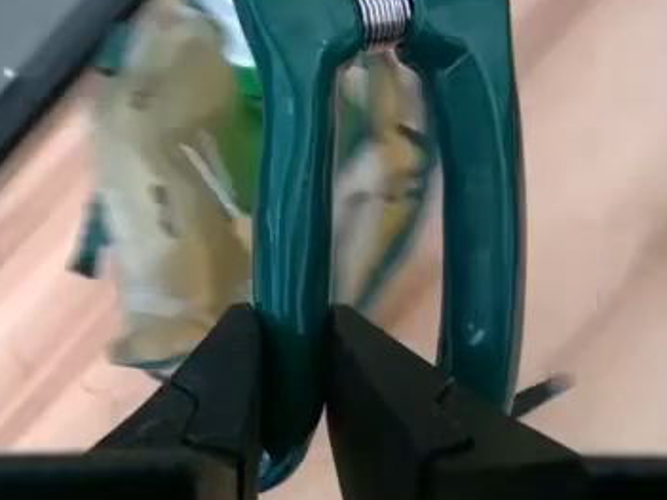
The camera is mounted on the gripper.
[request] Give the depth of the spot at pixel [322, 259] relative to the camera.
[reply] 97 mm
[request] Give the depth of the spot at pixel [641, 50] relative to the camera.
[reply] 389 mm
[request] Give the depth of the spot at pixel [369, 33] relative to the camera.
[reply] 104 mm
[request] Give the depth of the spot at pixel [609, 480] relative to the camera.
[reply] 39 mm
